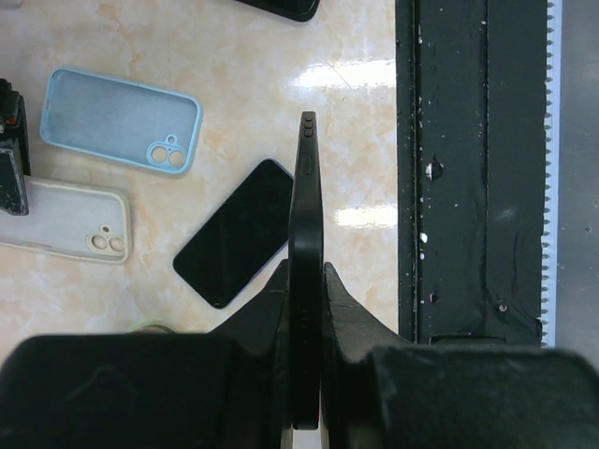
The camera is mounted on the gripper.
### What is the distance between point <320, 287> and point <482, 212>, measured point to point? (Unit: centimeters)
31.0 centimeters

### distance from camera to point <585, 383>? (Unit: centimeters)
3.1 centimeters

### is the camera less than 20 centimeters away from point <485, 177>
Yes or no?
no

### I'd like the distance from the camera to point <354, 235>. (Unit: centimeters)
35.5 centimeters

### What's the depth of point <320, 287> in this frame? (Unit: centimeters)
8.2 centimeters

